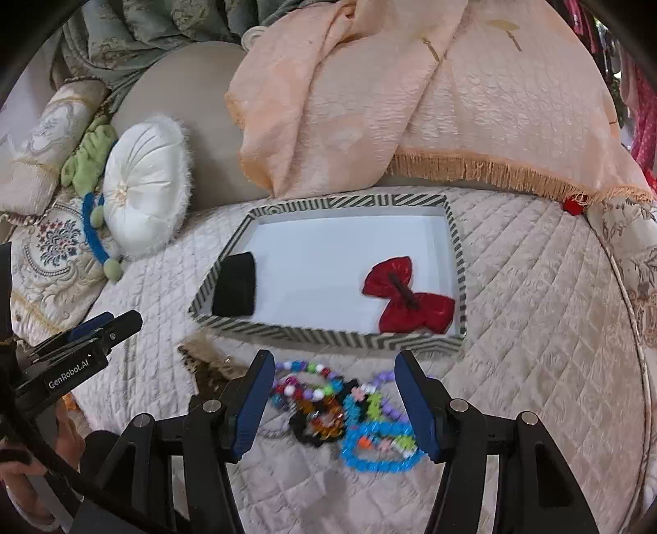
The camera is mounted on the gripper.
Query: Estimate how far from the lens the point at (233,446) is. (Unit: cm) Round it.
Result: 6
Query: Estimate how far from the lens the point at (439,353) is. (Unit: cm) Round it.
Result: 23
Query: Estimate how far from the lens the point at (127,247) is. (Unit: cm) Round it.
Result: 52
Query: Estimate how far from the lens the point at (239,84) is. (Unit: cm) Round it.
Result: 37
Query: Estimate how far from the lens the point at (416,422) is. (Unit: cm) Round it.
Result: 8
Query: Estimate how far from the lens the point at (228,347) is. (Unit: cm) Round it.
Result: 29
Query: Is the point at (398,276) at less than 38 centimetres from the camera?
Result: yes
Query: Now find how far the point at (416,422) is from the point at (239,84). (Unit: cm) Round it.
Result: 60
